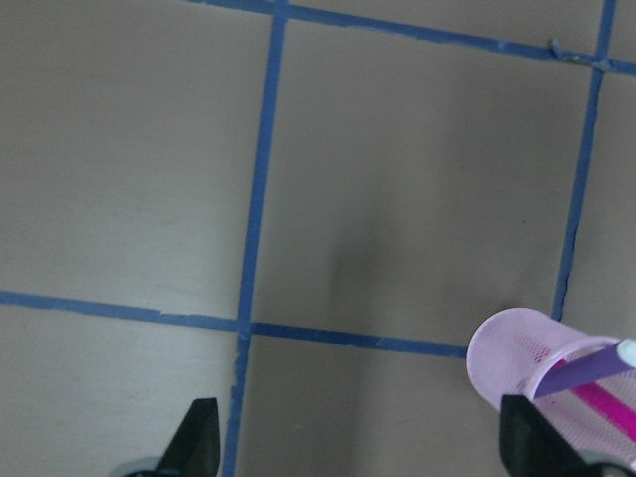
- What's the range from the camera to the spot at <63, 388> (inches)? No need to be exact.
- Roughly 14 inches.
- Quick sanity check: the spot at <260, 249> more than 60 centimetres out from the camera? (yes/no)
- No.
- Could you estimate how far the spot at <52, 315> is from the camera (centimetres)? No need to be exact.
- Roughly 34 centimetres.
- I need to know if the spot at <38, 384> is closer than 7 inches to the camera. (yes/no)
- No.
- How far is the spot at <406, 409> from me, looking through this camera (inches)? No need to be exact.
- Roughly 14 inches.
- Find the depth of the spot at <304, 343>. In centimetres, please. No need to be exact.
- Roughly 35 centimetres.
